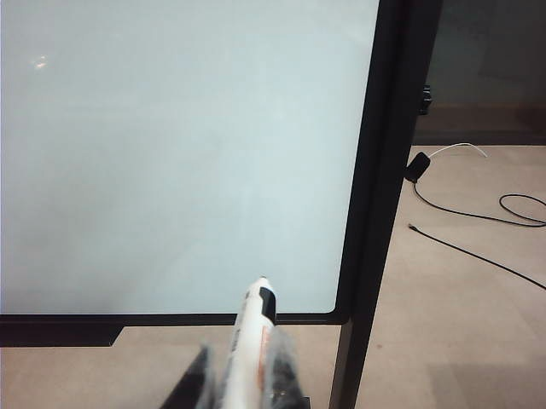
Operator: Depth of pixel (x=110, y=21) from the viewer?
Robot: 25 cm
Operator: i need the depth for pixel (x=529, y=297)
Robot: 132 cm
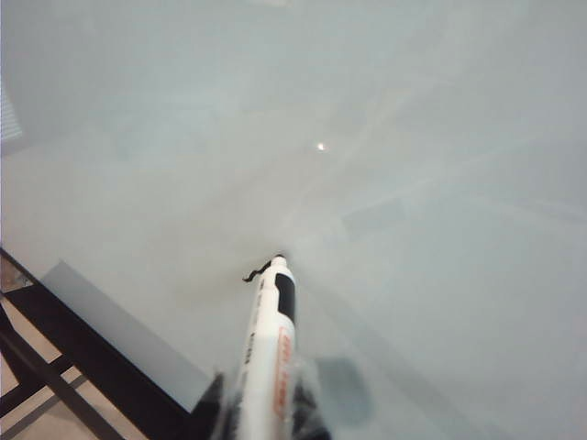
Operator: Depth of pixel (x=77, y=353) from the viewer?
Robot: 44 cm
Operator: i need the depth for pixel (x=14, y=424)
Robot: 109 cm
